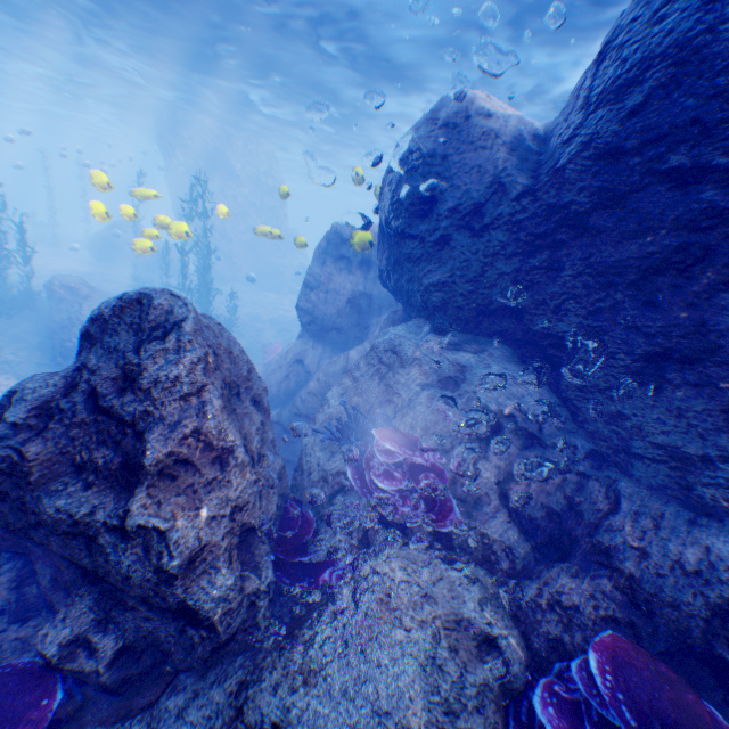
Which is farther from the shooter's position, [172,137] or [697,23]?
[172,137]

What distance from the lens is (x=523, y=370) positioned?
545cm

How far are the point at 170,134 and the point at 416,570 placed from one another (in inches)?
1403

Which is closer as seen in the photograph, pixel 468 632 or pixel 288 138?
pixel 468 632

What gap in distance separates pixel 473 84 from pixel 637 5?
13837 mm

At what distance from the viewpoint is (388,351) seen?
604 centimetres

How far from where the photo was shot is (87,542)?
299cm

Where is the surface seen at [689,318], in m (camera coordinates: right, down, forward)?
(3.30, -0.47, 3.70)

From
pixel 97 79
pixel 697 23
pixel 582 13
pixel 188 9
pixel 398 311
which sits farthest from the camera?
pixel 97 79

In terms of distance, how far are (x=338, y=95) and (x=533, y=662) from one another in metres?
23.0

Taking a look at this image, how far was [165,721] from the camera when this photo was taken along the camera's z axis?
2.74 m

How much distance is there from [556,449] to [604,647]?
7.39ft

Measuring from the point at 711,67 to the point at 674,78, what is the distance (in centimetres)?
25

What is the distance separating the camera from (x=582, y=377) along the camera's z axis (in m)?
4.75

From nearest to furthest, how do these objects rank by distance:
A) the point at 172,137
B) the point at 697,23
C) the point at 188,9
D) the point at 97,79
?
the point at 697,23 → the point at 188,9 → the point at 97,79 → the point at 172,137

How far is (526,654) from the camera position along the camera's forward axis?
314 cm

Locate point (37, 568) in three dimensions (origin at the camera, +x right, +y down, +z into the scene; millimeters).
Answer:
(-3615, 2257, 4023)

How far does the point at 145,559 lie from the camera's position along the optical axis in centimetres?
290

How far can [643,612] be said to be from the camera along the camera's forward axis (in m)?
3.32

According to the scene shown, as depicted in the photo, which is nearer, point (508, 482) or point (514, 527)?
point (514, 527)

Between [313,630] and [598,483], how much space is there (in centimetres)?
343

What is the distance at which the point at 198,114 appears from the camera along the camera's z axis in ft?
92.6

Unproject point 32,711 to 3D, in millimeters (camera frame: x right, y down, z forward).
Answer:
(-2617, 2734, 2873)
